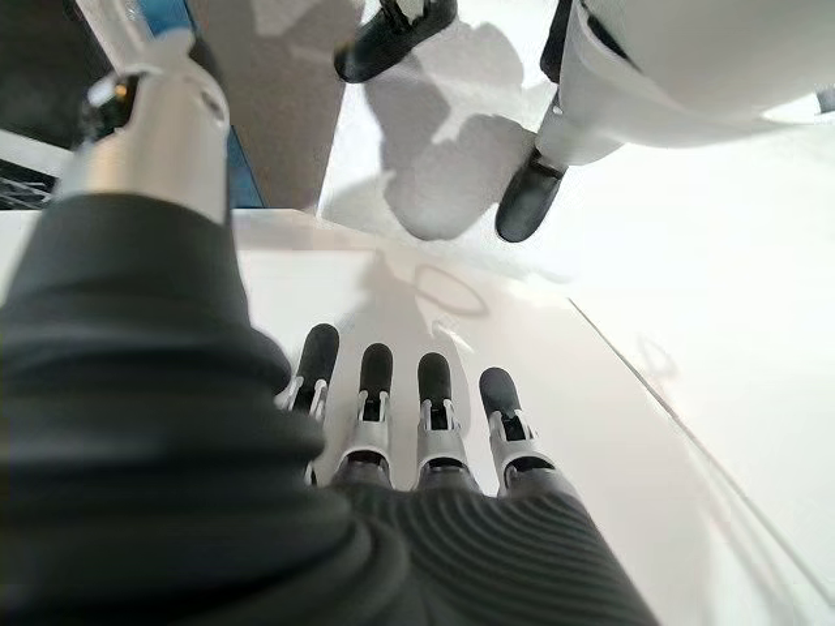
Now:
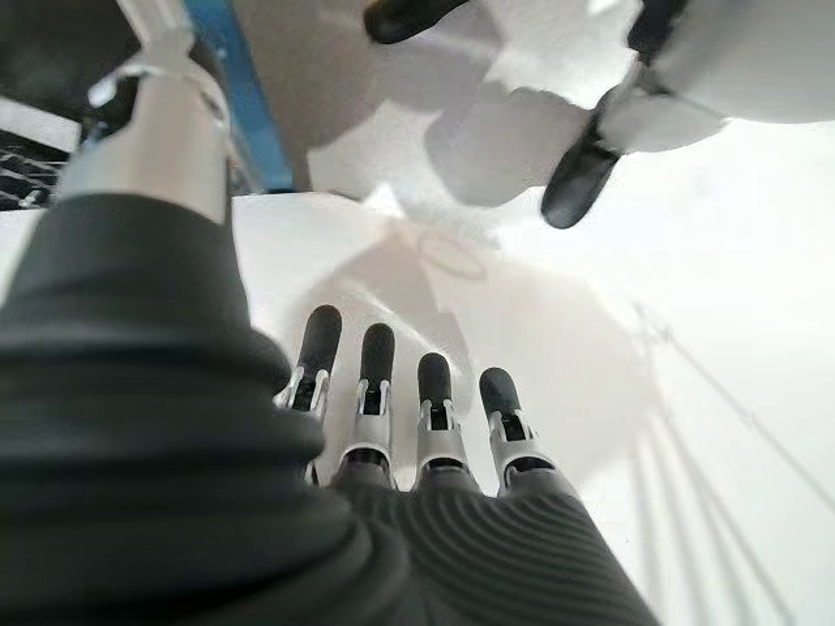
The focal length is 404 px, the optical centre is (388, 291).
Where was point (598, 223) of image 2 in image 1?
[553, 239]
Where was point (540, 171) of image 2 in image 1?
[495, 190]
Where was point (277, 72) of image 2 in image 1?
[252, 103]
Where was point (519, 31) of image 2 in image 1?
[470, 66]
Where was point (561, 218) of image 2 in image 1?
[514, 233]
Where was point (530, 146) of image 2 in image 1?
[487, 169]
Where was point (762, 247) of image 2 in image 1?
[704, 258]
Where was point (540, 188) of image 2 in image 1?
[494, 206]
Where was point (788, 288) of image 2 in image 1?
[732, 297]
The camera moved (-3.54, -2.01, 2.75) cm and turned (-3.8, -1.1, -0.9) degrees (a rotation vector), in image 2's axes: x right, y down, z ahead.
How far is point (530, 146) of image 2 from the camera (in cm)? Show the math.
In image 1: (487, 169)
Lens distortion: small
With the camera's turn undone = (487, 169) rotated by (3.8, 1.1, 0.9) degrees = (500, 140)
Parallax in x = 500 - 530 = -30 px
Pixels from centre = 500 - 388 = 112 px
Depth = (focal length × move right - pixels from centre × move ahead) / parallax = (404 × (-3.54) - 112 × 2.75) / (-30) = (-1430.16 - 308) / (-30) = -1738.16 / (-30) = 57.9 cm
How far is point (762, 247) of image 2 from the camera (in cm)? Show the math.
In image 1: (704, 258)
Lens distortion: too large to triangulate
Depth ≈ 57.6 cm
